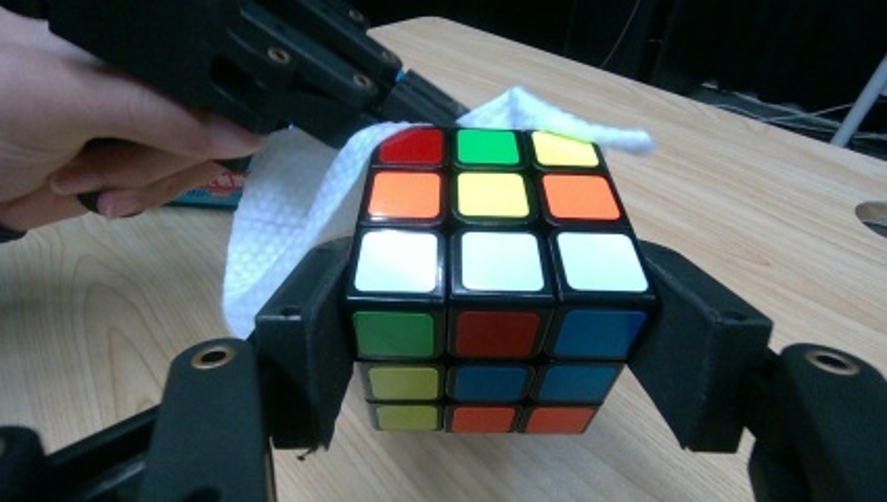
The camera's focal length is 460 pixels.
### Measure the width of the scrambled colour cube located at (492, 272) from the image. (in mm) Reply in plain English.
A grasp on the scrambled colour cube located at (492, 272) requires a jaw opening of about 54 mm.

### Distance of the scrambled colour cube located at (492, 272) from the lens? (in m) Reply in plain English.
Seen from the camera, the scrambled colour cube located at (492, 272) lies at a depth of 0.081 m.

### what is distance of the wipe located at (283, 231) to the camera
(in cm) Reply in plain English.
The range from the camera to the wipe located at (283, 231) is 14.5 cm.

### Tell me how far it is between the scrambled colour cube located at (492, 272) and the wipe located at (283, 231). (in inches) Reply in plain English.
Taking depth into account, the scrambled colour cube located at (492, 272) and the wipe located at (283, 231) are 3.5 in apart.

